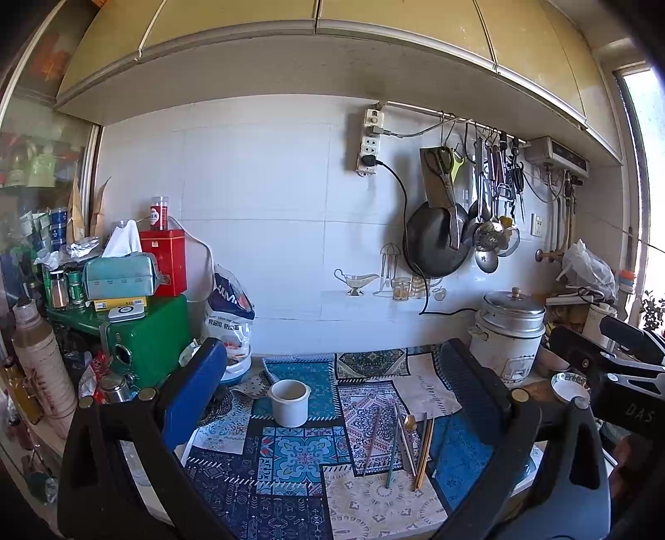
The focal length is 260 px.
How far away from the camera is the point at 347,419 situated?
1.833 feet

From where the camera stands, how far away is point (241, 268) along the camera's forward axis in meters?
0.722

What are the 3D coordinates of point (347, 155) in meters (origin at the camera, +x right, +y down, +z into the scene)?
(0.042, -0.323, 0.687)

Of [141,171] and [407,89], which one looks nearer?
[407,89]

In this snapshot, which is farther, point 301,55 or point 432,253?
point 432,253

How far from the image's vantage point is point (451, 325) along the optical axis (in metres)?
0.821

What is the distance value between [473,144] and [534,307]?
56.4cm

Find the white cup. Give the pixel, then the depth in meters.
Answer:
[290, 402], 0.497 meters

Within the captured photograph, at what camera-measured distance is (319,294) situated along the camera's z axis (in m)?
0.758

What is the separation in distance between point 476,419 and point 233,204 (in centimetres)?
74.2

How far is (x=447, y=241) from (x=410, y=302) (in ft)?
0.752

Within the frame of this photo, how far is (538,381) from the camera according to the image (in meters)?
0.607

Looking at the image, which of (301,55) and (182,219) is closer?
(301,55)

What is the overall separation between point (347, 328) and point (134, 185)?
86.8 centimetres

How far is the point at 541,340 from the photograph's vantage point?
66.0cm

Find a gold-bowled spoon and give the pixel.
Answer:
[410,424]

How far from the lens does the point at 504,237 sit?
0.686 m

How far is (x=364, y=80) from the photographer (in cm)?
53.4

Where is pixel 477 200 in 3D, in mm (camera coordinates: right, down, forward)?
(433, -202, 658)
